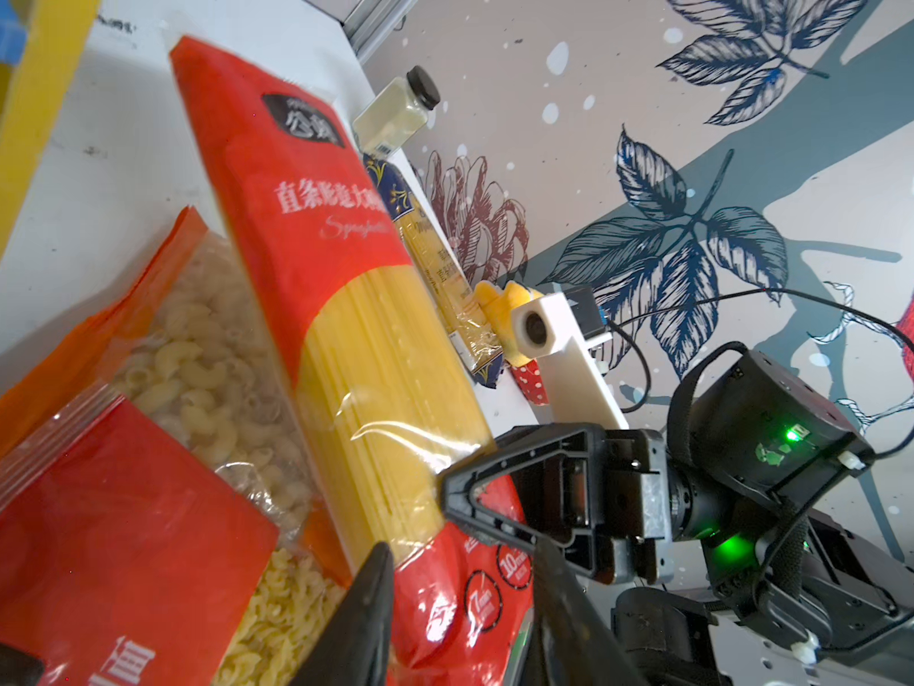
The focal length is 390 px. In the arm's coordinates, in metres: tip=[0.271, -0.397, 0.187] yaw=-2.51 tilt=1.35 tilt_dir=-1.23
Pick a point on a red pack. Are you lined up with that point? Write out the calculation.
Red pack: pixel (88, 570)
Spot straight below the gripper: (216, 612)
Gap right in the picture ≈ -0.044 m
Gap up in the picture ≈ 0.007 m
Picture right, in the arm's axes = (cos(yaw), sin(yaw)) = (cos(-2.51), sin(-2.51)) = (-0.807, -0.590)
Picture up, in the arm's axes = (-sin(yaw), cos(yaw)) = (0.590, -0.807)
Move = gap right * picture right + gap up * picture up = -0.044 * (-0.807, -0.590) + 0.007 * (0.590, -0.807) = (0.040, 0.020) m
New position = tip + move = (0.271, -0.397) + (0.040, 0.020) = (0.311, -0.377) m
Length of the move = sqrt(0.040^2 + 0.020^2) = 0.045 m
Lined up (within 0.02 m)? 0.045 >= 0.02, so no
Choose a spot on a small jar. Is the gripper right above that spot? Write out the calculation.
Small jar: pixel (397, 112)
Spot straight below the gripper: (216, 612)
Gap right in the picture ≈ 0.000 m
Gap up in the picture ≈ 0.439 m
Picture right, in the arm's axes = (cos(yaw), sin(yaw)) = (cos(-2.51), sin(-2.51)) = (-0.807, -0.590)
Picture up, in the arm's axes = (-sin(yaw), cos(yaw)) = (0.590, -0.807)
Move = gap right * picture right + gap up * picture up = 0.000 * (-0.807, -0.590) + 0.439 * (0.590, -0.807) = (0.259, -0.354) m
New position = tip + move = (0.271, -0.397) + (0.259, -0.354) = (0.530, -0.751) m
Length of the move = sqrt(0.259^2 + (-0.354)^2) = 0.439 m
Lined up (within 0.02 m)? 0.439 >= 0.02, so no
